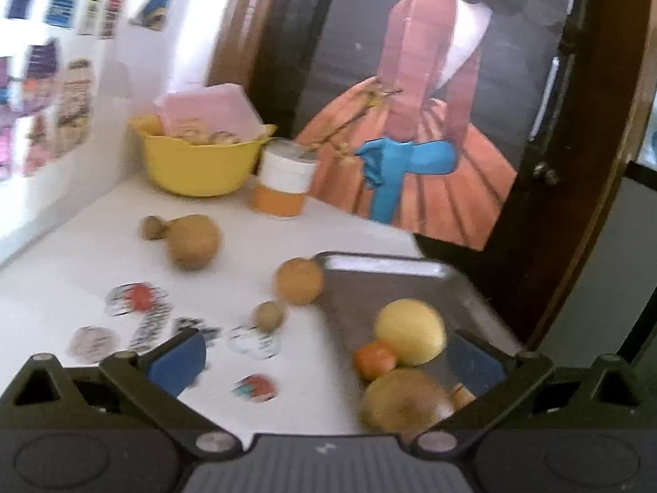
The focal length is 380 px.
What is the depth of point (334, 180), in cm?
92.2
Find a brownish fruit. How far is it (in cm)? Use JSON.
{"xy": [405, 402], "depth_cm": 22.4}
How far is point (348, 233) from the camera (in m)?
0.588
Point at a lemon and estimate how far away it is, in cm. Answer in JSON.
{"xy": [410, 333], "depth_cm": 30.6}
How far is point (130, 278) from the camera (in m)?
0.322
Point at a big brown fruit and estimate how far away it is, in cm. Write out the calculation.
Pixel: (193, 241)
Endpoints: (188, 215), (201, 269)
Size in pixels = √((201 − 188)² + (269 − 215)²) = 56 px
Physical size ≈ 5.6 cm
Distance from the camera = focal length × physical size / size in pixels = 380 × 5.6 / 56 = 38.0 cm
